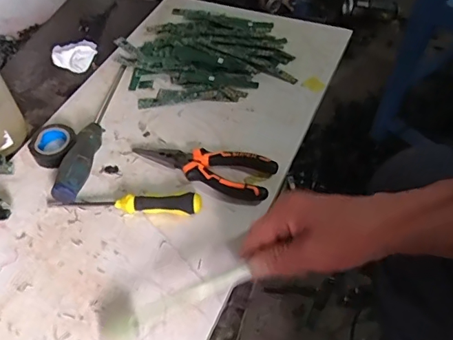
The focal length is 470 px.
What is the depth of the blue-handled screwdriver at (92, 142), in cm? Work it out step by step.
Edge pixels: (126, 66), (58, 201)
Actual size parallel to the image plane ≈ 18.0 cm
Size in pixels = sqrt((126 - 58)^2 + (201 - 66)^2) = 151 px
Distance from the camera = focal length * actual size / size in pixels = 470 * 18.0 / 151 = 56.0 cm
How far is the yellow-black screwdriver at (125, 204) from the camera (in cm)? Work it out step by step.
Edge pixels: (47, 203), (202, 203)
Actual size parallel to the image plane ≈ 15.6 cm
Size in pixels = 202 - 47 = 155 px
Distance from the camera = focal length * actual size / size in pixels = 470 * 15.6 / 155 = 47.3 cm
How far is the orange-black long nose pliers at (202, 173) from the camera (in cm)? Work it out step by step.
Edge pixels: (133, 149), (277, 169)
Actual size parallel to the image plane ≈ 16.0 cm
Size in pixels = sqrt((277 - 133)^2 + (169 - 149)^2) = 145 px
Distance from the camera = focal length * actual size / size in pixels = 470 * 16.0 / 145 = 51.9 cm
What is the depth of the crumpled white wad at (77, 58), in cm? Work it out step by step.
Edge pixels: (51, 53), (97, 53)
Actual size parallel to the image plane ≈ 6.6 cm
Size in pixels = 97 - 51 = 46 px
Distance from the camera = focal length * actual size / size in pixels = 470 * 6.6 / 46 = 67.4 cm
